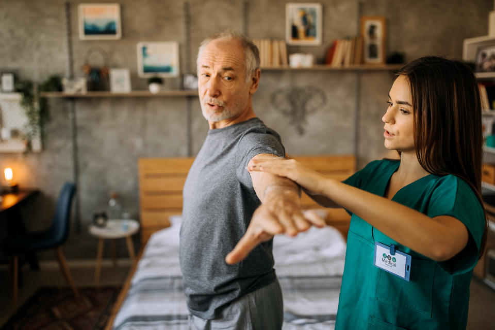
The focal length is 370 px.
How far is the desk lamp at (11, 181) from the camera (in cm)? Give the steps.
Endpoints: (6, 167), (15, 192)
Real span ~ 25.4 cm
Apparent span = sqrt((15 - 6)**2 + (192 - 167)**2) = 27 px
Distance = focal length * real span / apparent span = 370 * 25.4 / 27 = 348.1 cm
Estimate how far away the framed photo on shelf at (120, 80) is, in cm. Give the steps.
Endpoints: (120, 68), (120, 93)
Real span ~ 23.8 cm
Apparent span = 93 - 68 = 25 px
Distance = focal length * real span / apparent span = 370 * 23.8 / 25 = 352.2 cm
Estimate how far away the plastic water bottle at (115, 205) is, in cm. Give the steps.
Endpoints: (114, 192), (114, 219)
Real span ~ 26.4 cm
Apparent span = 219 - 192 = 27 px
Distance = focal length * real span / apparent span = 370 * 26.4 / 27 = 361.8 cm
